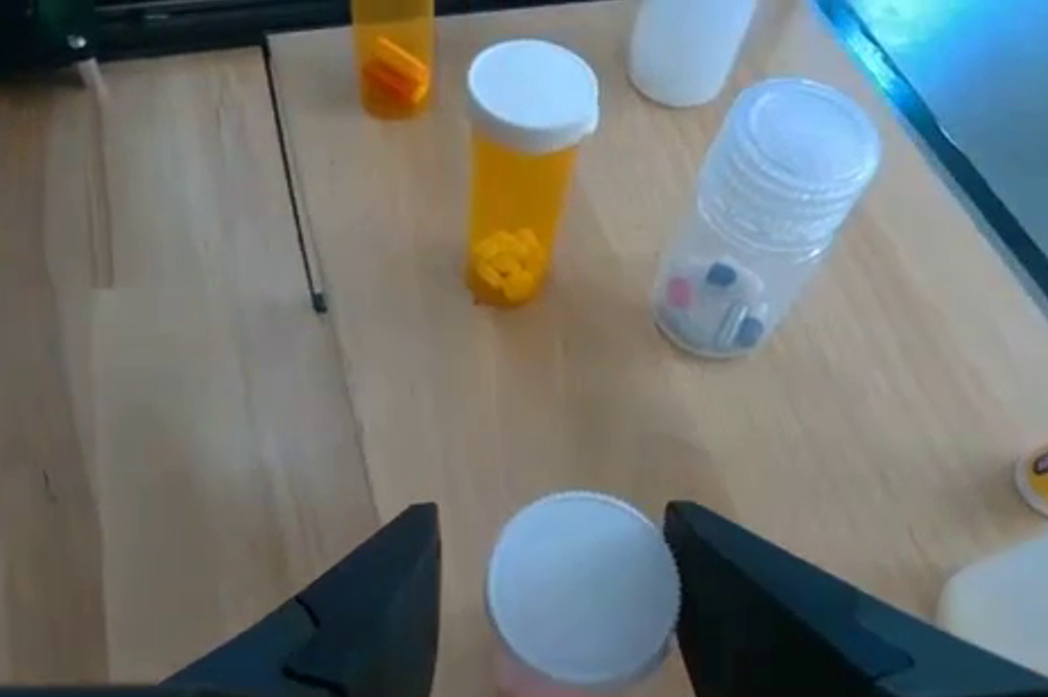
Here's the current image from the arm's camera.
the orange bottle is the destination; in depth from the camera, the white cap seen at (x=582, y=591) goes farther
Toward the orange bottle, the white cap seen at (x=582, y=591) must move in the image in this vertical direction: up.
